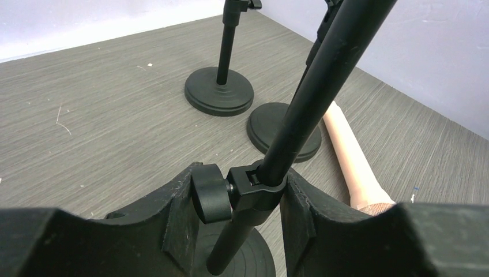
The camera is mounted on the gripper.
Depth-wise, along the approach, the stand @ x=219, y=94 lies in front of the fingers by 0.21 metres.
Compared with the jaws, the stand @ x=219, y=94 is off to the left.
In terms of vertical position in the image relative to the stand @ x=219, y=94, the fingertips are further down.
